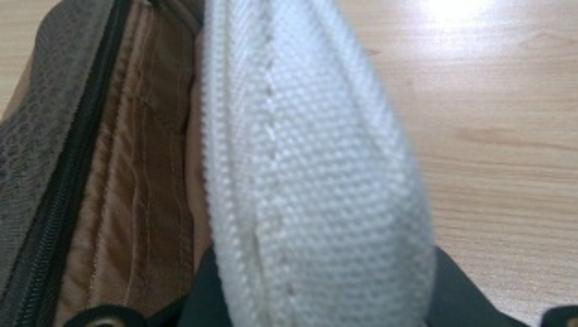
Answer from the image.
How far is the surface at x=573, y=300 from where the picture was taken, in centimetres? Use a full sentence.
Seen from the camera, the surface at x=573, y=300 lies at a depth of 12.1 cm.
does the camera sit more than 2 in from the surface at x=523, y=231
yes
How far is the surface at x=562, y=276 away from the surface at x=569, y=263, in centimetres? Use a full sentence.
A string stretched from the surface at x=562, y=276 to the surface at x=569, y=263 would measure 0.5 cm.
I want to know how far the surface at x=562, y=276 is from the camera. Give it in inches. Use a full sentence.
The surface at x=562, y=276 sits 4.9 in from the camera.
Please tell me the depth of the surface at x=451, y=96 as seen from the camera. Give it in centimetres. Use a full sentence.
Measured from the camera, the surface at x=451, y=96 is 17.8 cm away.
